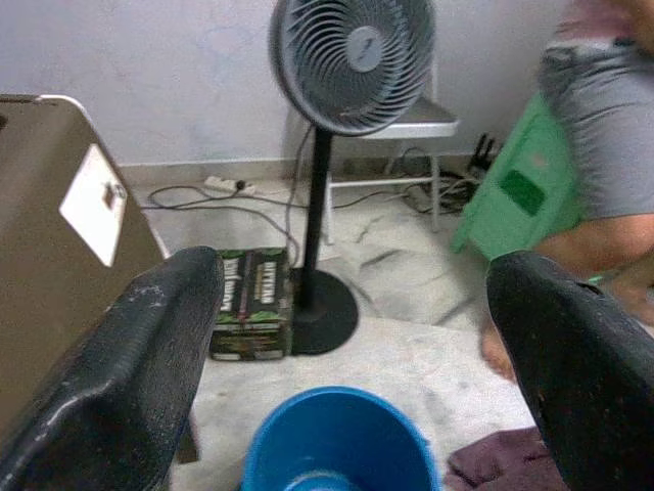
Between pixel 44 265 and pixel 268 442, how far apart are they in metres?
0.48

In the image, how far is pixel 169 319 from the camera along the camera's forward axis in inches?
2.67

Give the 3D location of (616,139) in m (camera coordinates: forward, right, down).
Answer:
(0.747, 0.519, -0.196)

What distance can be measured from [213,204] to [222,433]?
722mm

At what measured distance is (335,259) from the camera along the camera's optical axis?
120.4cm

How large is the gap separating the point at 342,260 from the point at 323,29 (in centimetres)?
72.4

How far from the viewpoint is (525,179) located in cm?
104.1

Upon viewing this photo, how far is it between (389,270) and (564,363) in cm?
113.7

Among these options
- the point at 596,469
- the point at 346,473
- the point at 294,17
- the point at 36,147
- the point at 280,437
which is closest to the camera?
the point at 596,469

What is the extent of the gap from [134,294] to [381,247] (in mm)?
1218

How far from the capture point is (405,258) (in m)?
1.25

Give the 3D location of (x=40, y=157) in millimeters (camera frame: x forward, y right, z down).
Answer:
(245, -171, -54)

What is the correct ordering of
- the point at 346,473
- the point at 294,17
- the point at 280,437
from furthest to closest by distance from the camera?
1. the point at 346,473
2. the point at 280,437
3. the point at 294,17

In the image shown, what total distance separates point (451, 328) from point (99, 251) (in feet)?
3.10

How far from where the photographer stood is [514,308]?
0.293 feet

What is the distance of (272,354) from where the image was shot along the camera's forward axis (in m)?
0.91

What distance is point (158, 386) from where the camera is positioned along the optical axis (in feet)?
0.21

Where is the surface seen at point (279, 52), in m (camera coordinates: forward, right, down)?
(0.556, -0.068, -0.262)

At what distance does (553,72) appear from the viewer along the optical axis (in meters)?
0.88

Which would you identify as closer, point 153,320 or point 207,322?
point 153,320

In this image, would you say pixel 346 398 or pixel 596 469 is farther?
pixel 346 398

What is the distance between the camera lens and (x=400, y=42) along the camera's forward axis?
0.61 metres
